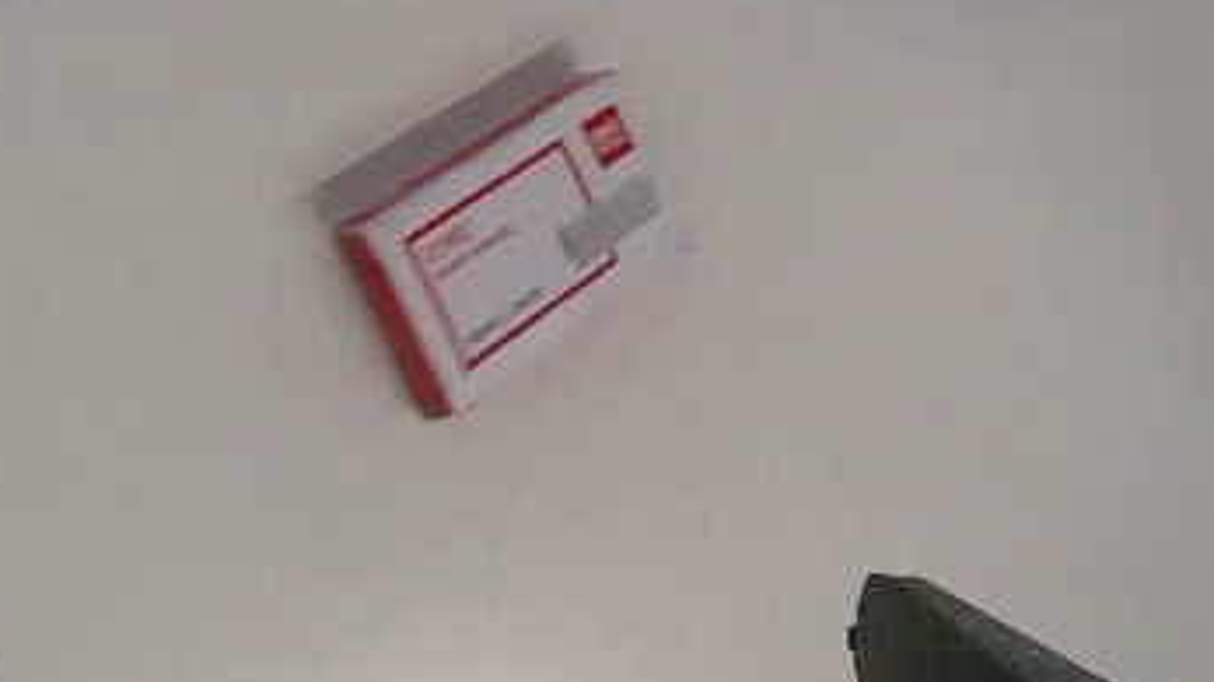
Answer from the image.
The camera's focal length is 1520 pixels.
> I'd like to know the width of the small red-and-white box. (in centimetres)
4.1 centimetres.
> Work out how far the small red-and-white box is from the camera's viewpoint. (in centimetres)
28.4 centimetres.
